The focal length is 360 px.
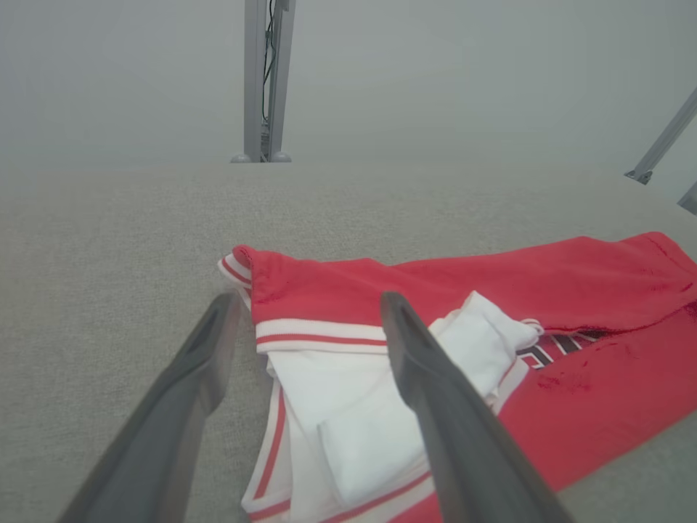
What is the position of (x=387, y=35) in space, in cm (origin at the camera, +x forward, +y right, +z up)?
(60.0, 6.2, 37.0)

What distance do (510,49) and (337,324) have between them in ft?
2.323

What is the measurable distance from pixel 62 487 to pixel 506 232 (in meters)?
0.362

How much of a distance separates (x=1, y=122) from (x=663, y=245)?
0.850 metres

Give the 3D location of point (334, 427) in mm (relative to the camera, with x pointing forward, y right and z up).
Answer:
(136, -6, -65)

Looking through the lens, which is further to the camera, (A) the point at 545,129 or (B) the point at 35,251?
(A) the point at 545,129

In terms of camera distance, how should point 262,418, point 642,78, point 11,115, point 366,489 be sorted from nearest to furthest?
point 366,489 → point 262,418 → point 11,115 → point 642,78

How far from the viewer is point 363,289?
0.212 meters

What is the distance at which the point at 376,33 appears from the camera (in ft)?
1.948

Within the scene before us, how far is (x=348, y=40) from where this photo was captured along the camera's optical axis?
588mm

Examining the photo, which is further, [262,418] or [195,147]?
[195,147]

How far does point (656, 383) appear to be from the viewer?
0.231 m

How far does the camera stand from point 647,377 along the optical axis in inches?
9.27

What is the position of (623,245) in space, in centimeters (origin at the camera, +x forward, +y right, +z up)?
(34.2, 24.9, 1.4)

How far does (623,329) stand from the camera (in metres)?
0.251

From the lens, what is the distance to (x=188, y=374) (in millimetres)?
71

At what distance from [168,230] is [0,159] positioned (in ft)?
1.656

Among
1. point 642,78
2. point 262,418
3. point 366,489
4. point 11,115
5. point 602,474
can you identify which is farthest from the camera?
point 642,78

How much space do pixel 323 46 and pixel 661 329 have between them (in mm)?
569

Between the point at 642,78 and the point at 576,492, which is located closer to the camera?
the point at 576,492

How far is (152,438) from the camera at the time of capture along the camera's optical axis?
5.8 centimetres

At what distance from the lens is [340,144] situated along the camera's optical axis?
0.708 metres

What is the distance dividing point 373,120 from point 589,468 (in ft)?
2.088
